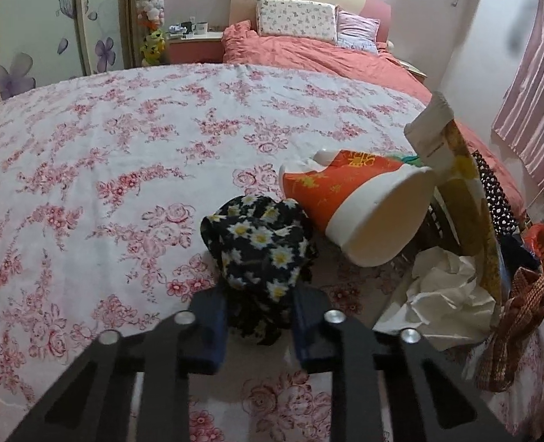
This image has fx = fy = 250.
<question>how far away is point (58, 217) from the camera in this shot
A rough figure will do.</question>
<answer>The camera is 5 inches from point (58, 217).</answer>
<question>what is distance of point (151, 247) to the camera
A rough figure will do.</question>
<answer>5 inches or so.</answer>
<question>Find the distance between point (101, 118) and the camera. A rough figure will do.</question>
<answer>8 inches from the camera.</answer>
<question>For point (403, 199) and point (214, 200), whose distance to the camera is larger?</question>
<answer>point (214, 200)</answer>
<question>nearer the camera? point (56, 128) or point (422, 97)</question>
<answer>Point (56, 128), it seems.</answer>
